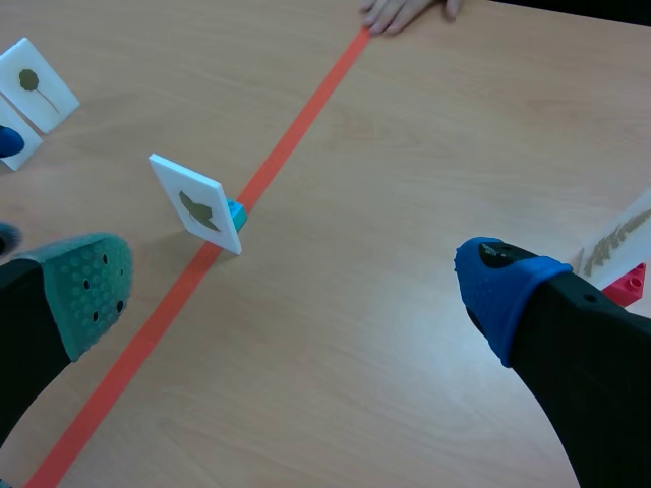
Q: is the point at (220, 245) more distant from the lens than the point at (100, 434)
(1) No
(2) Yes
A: 2
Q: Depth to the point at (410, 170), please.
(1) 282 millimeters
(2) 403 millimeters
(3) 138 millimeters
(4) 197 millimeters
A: 2
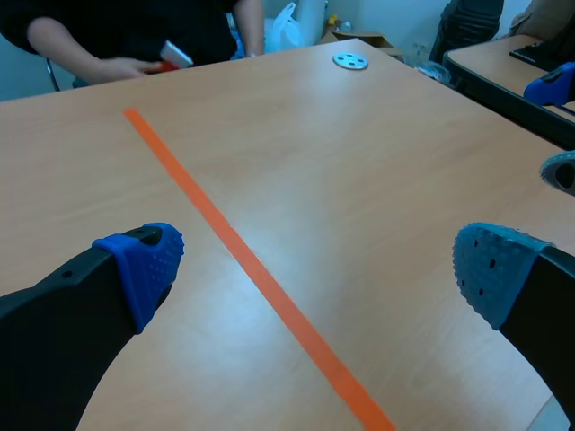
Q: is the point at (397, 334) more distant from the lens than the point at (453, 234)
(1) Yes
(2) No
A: 2
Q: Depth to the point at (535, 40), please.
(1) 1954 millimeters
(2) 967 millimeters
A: 2
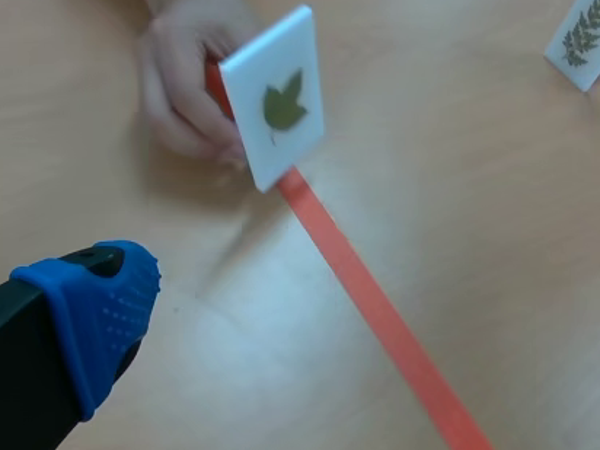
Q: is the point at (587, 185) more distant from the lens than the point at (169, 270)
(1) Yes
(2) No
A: 1
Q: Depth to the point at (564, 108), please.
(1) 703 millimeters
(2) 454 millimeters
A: 2
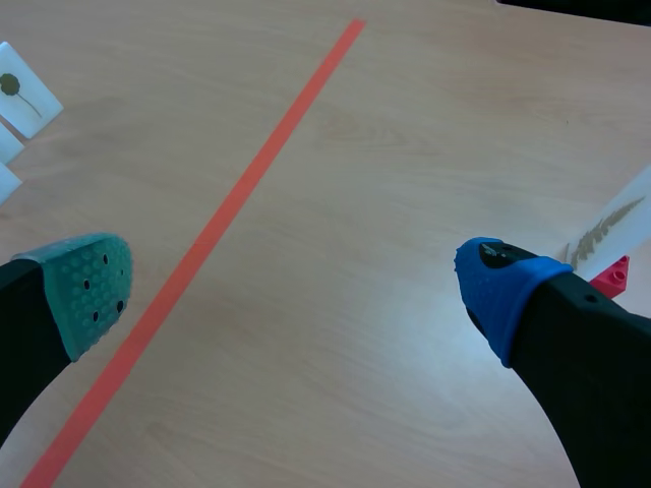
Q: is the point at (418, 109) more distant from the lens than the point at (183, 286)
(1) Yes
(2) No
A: 1
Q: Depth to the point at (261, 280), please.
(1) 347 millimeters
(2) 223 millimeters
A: 1
